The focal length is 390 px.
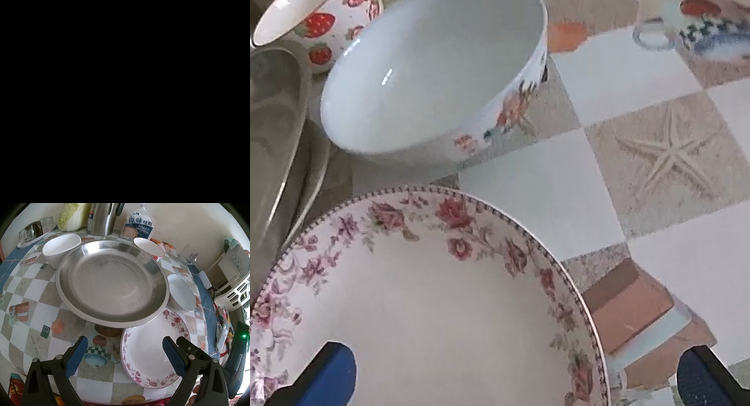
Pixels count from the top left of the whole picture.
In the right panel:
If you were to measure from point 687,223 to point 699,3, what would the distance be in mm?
150

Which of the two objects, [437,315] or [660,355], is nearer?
[660,355]

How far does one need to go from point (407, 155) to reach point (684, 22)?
175 mm

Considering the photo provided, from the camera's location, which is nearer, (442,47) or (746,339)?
(746,339)

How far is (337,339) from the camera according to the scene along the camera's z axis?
0.563 ft

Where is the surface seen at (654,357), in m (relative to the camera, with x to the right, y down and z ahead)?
(0.059, 0.058, 0.130)

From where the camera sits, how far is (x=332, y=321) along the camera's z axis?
0.176 meters

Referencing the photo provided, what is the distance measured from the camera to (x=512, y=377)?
0.456 feet

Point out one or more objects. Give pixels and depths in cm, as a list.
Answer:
- strawberry-print bowl (323,3): 22.2 cm
- rose-rimmed white plate (431,387): 14.9 cm
- white floral bowl (437,72): 20.1 cm

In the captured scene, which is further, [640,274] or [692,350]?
[640,274]

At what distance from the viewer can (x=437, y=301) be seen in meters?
0.163

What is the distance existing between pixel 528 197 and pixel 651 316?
7.5 cm

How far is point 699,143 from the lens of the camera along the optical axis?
0.159m

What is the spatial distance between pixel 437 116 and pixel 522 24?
0.063 m

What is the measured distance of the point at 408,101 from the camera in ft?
0.651

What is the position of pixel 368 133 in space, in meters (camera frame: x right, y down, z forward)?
(-0.065, -0.036, 0.184)

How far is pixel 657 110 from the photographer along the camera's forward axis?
0.173 m

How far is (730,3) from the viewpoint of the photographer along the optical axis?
18.8cm
